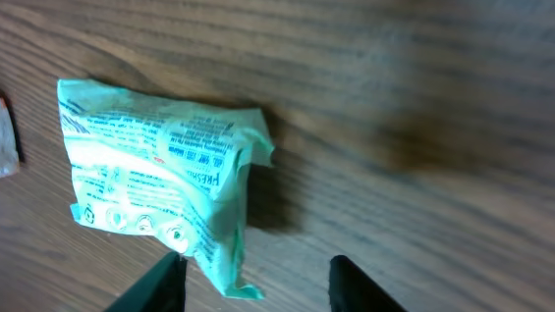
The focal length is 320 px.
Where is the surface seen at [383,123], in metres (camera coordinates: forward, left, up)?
(0.112, -0.037, 0.011)

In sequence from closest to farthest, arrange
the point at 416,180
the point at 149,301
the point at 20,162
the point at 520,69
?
1. the point at 149,301
2. the point at 520,69
3. the point at 416,180
4. the point at 20,162

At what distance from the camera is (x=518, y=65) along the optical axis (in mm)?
92

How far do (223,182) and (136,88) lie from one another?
0.267 ft

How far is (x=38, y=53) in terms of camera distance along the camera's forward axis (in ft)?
0.545

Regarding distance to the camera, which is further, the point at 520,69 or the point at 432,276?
the point at 432,276

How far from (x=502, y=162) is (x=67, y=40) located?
19.4 cm

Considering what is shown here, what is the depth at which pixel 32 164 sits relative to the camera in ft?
0.666

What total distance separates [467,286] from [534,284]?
20 millimetres

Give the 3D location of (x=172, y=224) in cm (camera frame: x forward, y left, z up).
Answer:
(12.1, 4.1, -2.6)

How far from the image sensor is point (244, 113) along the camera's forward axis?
0.387ft

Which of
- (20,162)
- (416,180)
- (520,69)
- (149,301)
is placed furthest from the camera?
(20,162)

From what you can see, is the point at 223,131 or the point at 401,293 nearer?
the point at 223,131

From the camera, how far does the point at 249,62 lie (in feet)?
0.403

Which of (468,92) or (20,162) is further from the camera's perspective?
(20,162)

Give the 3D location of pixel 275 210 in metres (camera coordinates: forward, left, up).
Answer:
(0.141, 0.001, -0.024)

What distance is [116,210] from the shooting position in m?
0.135

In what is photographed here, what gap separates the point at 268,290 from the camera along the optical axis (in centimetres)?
15.9

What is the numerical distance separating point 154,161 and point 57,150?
11.6 centimetres

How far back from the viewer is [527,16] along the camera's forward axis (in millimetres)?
88

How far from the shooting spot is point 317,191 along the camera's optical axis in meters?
0.130

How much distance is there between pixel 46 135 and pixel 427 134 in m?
0.207

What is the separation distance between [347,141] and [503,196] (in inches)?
2.08
